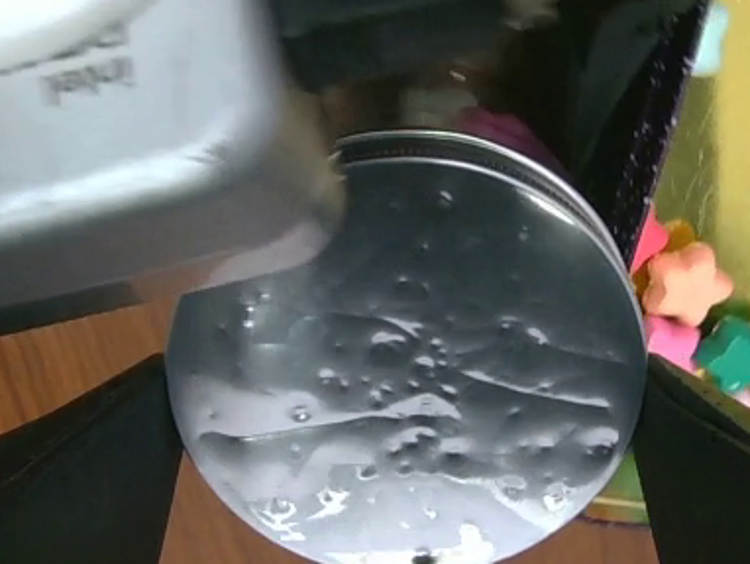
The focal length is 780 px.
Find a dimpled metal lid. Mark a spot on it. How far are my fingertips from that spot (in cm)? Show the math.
Where the fingertips would meet: at (407, 370), depth ≈ 14.9 cm
Dimpled metal lid: at (409, 403), depth ≈ 13.4 cm
Ahead = object depth - fingertip depth = 13.4 - 14.9 = -1.5 cm
Right of the fingertips ≈ 0.1 cm
Down from the fingertips ≈ 0.4 cm
Total distance = sqrt(ahead^2 + right^2 + down^2) = sqrt((-1.5)^2 + 0.1^2 + 0.4^2) = 1.6 cm
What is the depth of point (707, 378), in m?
0.231
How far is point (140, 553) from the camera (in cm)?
12.2
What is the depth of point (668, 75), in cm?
16.3
